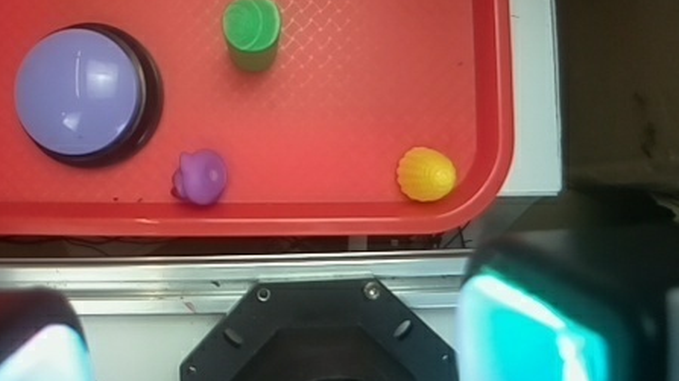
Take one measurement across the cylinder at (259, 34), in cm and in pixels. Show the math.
Physical size ≈ 2.8 cm
Edge pixels: (224, 34), (280, 34)
Size in pixels = 280 − 224 = 56 px
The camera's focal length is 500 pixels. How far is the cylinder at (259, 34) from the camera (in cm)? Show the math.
Distance from the camera = focal length × physical size ÷ size in pixels = 500 × 2.8 ÷ 56 = 25.0 cm
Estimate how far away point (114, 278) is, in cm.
28.1
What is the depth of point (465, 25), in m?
0.310
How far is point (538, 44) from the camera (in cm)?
30.8
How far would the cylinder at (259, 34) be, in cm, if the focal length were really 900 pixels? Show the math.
Distance from the camera = focal length × physical size ÷ size in pixels = 900 × 2.8 ÷ 56 = 45.0 cm
